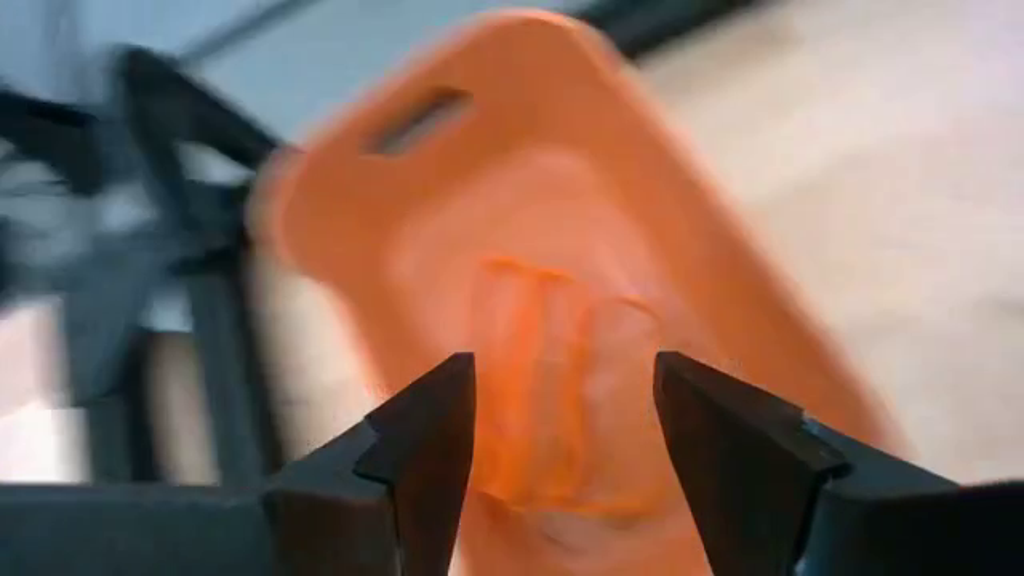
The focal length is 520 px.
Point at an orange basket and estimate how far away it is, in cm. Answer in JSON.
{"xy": [496, 207], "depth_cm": 18.6}
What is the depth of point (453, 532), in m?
0.09
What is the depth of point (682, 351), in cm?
16.3
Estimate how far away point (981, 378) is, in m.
0.14
